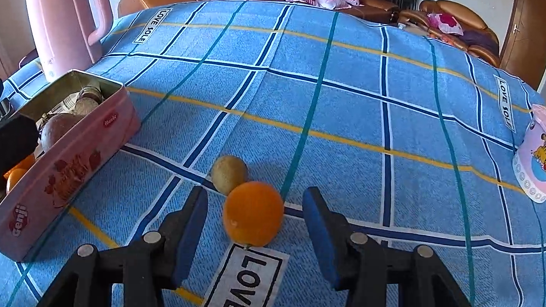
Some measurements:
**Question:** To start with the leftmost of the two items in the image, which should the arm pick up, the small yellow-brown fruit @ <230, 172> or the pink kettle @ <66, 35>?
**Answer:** the pink kettle

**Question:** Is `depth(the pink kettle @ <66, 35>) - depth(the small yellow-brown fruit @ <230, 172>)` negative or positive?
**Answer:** positive

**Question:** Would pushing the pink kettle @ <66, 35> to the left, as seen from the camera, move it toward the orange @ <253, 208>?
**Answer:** no

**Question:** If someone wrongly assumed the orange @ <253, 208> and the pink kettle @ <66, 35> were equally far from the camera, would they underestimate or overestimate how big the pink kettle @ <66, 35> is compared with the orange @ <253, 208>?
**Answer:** underestimate

